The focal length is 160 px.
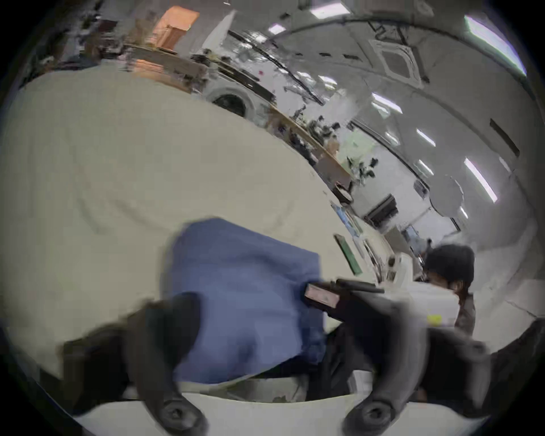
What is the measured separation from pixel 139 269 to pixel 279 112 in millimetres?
1562

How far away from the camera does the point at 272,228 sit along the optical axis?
0.336m

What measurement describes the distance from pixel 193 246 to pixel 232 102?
1.433 meters

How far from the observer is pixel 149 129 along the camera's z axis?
26.3 cm

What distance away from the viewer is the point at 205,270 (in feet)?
0.580

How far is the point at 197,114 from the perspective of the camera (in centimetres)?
49.1

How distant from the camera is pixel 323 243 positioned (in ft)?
1.484

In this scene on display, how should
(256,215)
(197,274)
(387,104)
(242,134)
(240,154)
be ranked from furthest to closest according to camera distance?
(387,104) > (242,134) > (240,154) > (256,215) > (197,274)

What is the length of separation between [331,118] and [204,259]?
7160 mm

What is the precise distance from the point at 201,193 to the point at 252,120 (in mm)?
1369

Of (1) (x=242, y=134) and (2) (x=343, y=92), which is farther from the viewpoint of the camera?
(2) (x=343, y=92)

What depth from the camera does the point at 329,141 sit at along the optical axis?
239.4 cm

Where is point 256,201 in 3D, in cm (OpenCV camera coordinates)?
(-3.7, -3.9, 36.5)

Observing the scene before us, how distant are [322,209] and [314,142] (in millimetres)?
1319

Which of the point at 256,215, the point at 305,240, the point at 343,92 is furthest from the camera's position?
the point at 343,92

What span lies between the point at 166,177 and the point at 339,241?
53.9 centimetres

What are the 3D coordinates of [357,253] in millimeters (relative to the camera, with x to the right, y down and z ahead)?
(354, 147, 605)

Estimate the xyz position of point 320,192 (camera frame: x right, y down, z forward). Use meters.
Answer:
(0.258, -0.144, 0.843)

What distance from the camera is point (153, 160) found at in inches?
8.94

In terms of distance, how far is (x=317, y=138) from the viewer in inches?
84.46

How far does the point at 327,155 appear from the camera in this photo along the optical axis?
187.2 centimetres

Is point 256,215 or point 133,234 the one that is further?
point 256,215

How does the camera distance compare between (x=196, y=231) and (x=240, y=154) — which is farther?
(x=240, y=154)
